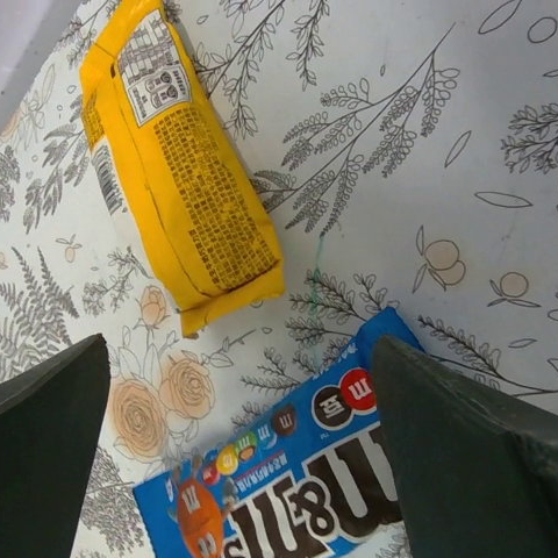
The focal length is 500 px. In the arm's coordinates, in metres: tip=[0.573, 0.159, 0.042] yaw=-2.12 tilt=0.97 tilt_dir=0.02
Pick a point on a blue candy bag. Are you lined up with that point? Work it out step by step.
Blue candy bag: at (286, 494)
Spot straight below the gripper: (302, 328)
Offset right in the picture ≈ 0.007 m, after correcting for the viewing angle (in raw pixels, the point is left of the landing spot)
Offset up in the picture ≈ -0.051 m
Picture right, in the arm's axes = (cos(yaw), sin(yaw)) = (cos(-2.12), sin(-2.12)) = (-0.522, -0.853)
Picture up, in the arm's axes = (-sin(yaw), cos(yaw)) = (0.853, -0.522)
Move = offset right × picture right + offset up × picture up = 0.007 × (-0.522, -0.853) + (-0.051) × (0.853, -0.522) = (-0.047, 0.021) m
Target = tip + move = (0.573, 0.159) + (-0.047, 0.021) = (0.526, 0.180) m
Length of the move = √((-0.047)² + 0.021²) = 0.051 m
Lined up (within 0.02 m)? 0.051 ≥ 0.02, so no
